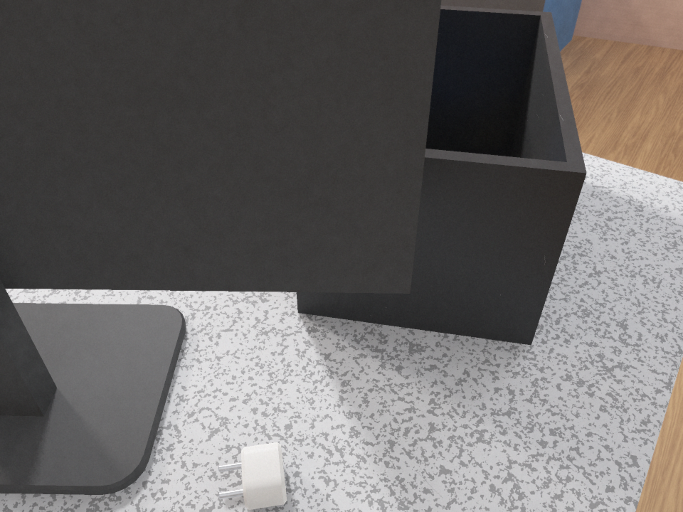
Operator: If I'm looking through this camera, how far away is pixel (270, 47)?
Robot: 276 mm.
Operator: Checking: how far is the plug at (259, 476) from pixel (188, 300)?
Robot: 203 mm.
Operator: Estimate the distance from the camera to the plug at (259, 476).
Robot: 381 mm.
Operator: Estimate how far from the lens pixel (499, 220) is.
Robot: 420 mm.
